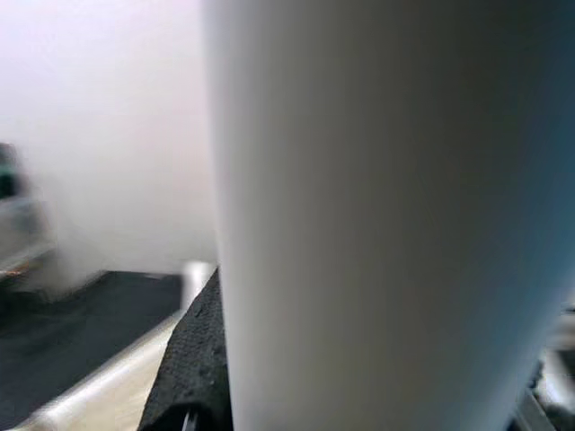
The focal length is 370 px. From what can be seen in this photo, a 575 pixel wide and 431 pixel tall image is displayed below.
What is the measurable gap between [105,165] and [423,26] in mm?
896

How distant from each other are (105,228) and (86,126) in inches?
9.41

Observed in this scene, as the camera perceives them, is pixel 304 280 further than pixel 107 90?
No

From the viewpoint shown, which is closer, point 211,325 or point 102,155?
point 211,325

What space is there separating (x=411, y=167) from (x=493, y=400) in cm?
4.7

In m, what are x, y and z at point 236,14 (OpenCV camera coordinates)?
(-0.010, -0.036, 0.064)

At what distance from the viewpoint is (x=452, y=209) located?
0.046 m

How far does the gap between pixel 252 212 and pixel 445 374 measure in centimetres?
4.0

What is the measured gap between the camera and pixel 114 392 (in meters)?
0.506

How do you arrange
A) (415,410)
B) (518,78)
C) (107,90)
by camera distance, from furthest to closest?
(107,90) → (415,410) → (518,78)

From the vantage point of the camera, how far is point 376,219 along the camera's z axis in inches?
1.93

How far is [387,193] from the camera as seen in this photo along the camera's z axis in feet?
0.156

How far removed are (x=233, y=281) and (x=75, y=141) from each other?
2.960 ft

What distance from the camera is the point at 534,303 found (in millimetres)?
56

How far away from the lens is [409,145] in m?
0.045

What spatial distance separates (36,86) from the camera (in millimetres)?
786

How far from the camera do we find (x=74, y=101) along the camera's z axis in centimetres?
78.5

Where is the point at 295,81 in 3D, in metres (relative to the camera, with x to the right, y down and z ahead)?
(0.000, -0.017, 0.046)

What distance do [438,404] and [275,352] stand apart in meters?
0.029

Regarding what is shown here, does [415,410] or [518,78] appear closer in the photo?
[518,78]

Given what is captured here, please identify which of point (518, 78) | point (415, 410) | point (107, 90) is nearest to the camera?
point (518, 78)

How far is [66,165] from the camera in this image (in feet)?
2.720

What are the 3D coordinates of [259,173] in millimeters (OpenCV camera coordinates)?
(-5, -6, 52)
